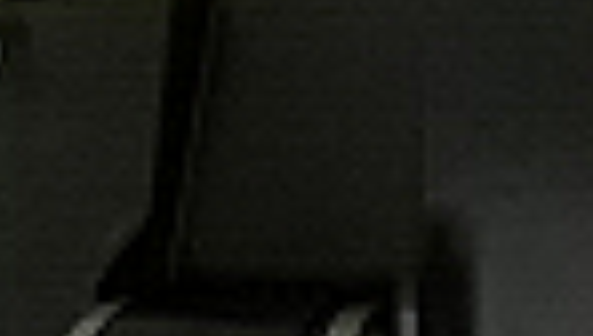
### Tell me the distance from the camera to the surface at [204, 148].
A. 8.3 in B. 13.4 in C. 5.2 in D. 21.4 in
D

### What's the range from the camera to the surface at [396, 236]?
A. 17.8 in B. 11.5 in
A

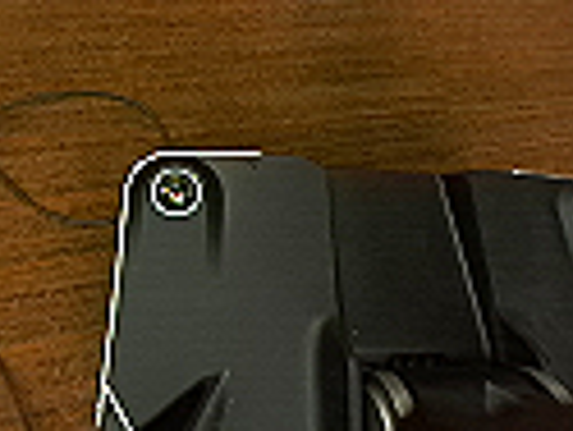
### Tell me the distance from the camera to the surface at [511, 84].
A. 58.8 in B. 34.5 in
B

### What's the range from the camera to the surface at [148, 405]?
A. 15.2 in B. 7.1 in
A

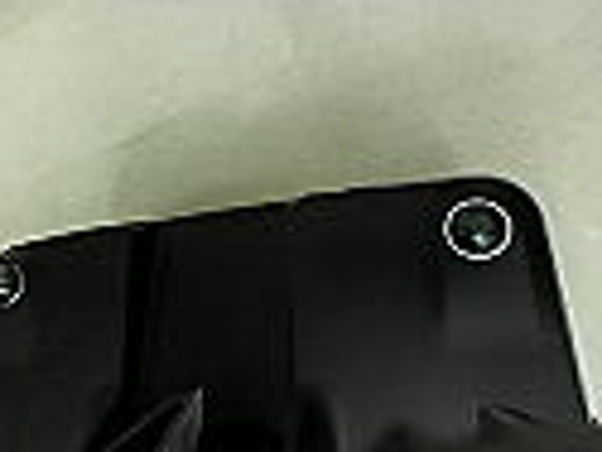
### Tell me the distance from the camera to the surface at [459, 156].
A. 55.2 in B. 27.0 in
B

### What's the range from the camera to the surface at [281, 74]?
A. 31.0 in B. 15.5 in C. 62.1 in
A

